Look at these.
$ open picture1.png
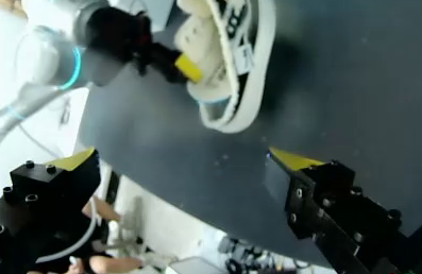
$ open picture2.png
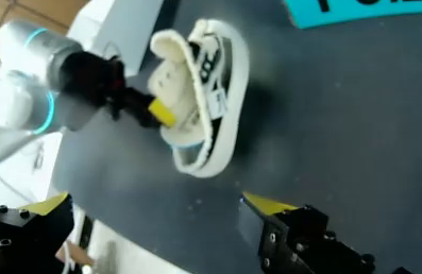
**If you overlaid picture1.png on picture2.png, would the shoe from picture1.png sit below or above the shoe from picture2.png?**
above

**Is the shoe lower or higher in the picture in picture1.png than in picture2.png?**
higher

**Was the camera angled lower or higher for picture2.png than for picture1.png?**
higher

